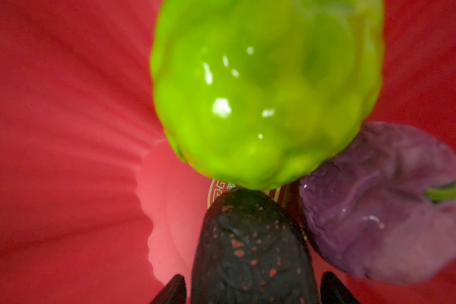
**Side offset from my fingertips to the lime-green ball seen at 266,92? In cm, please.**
Right: 0.4 centimeters.

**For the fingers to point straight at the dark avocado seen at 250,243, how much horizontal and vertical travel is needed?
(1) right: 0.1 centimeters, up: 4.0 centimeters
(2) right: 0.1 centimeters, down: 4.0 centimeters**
(1) right: 0.1 centimeters, up: 4.0 centimeters

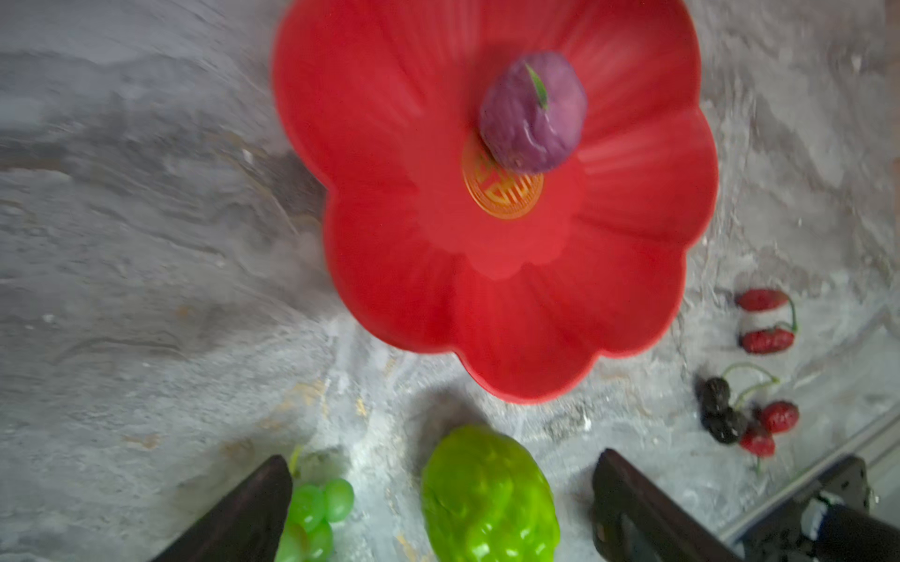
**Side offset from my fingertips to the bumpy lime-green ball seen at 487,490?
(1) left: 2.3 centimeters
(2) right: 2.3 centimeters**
(2) right: 2.3 centimeters

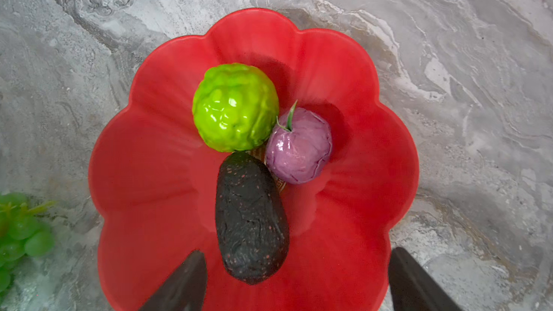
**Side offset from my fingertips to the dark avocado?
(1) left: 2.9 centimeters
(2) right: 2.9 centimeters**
(1) left: 2.9 centimeters

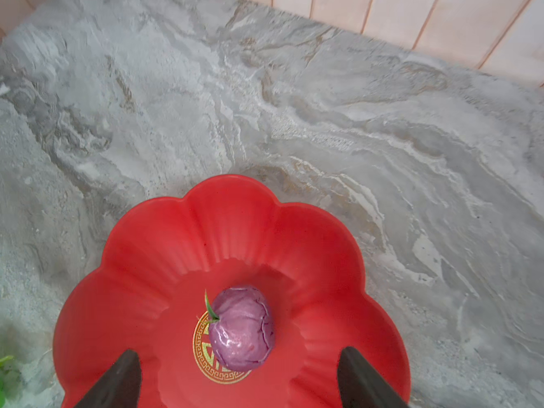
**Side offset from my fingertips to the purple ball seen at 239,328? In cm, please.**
Right: 0.5 centimeters.

